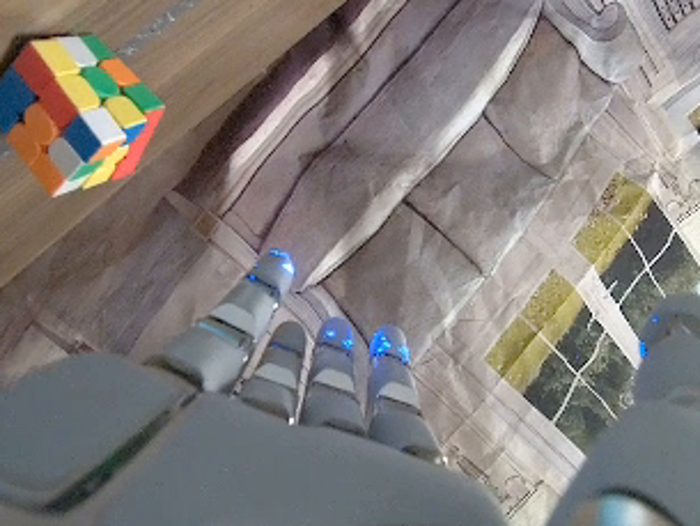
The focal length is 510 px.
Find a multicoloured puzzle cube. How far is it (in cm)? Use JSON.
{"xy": [74, 109], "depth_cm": 26.1}
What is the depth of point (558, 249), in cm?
70.1
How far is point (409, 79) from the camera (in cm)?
69.6
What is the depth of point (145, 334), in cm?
56.4
